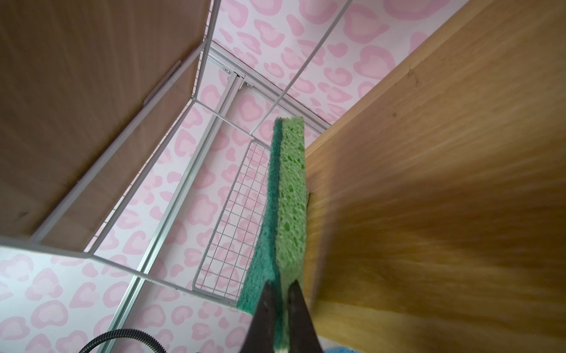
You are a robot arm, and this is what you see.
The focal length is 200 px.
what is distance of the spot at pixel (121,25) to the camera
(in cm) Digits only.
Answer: 8.7
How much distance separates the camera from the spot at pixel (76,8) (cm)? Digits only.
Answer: 6.5
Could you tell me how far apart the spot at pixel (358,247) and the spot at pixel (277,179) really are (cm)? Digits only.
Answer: 6.6
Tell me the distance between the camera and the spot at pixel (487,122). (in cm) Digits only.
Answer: 9.0
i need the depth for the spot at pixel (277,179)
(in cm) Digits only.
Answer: 10.4
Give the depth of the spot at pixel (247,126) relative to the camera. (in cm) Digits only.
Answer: 59.8
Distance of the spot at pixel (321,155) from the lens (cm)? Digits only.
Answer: 22.7
